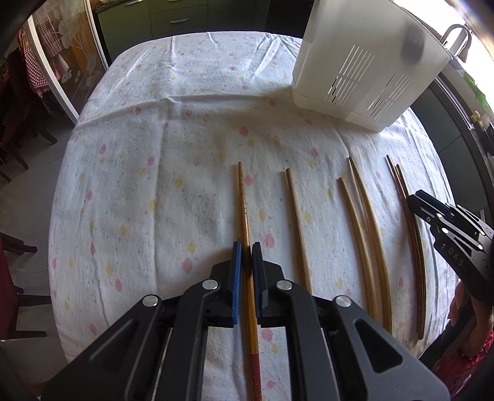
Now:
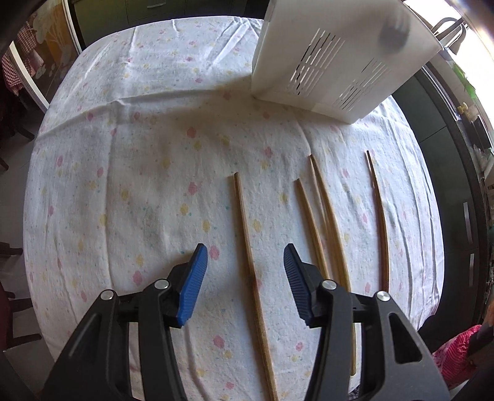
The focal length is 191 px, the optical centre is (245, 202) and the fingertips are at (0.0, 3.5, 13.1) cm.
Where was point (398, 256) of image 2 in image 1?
[425, 254]
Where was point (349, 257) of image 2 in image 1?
[386, 251]
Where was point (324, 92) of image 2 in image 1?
[357, 102]
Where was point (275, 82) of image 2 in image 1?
[316, 92]
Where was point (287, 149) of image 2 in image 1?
[330, 151]
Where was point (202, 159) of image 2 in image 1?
[256, 154]
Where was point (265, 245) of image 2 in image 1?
[315, 236]
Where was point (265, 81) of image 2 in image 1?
[307, 91]
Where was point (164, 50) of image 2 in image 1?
[206, 58]
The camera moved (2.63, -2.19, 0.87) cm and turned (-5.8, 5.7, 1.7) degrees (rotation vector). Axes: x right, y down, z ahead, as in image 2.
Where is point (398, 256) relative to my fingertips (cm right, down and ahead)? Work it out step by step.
Same point in image 1: (425, 254)
Lens distortion: too large to triangulate
Depth ≈ 16.3 cm
Right of the camera ≈ 18.0 cm
Down from the camera ≈ 6.3 cm
From the fingertips = (right, down, depth) - fingertips = (18.0, 6.3, 16.3) - (0.0, 3.5, 13.1) = (18.0, 2.8, 3.2) cm
If I closed now, would that point be between the fingertips? no
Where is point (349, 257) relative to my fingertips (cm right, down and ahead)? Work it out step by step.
Same point in image 1: (386, 251)
Lens distortion: too large to triangulate
Depth ≈ 14.9 cm
Right of the camera ≈ 9.5 cm
Down from the camera ≈ 5.0 cm
From the fingertips = (right, down, depth) - fingertips = (9.5, 5.0, 14.9) - (0.0, 3.5, 13.1) = (9.5, 1.5, 1.8) cm
If I closed now, would that point be between the fingertips? no
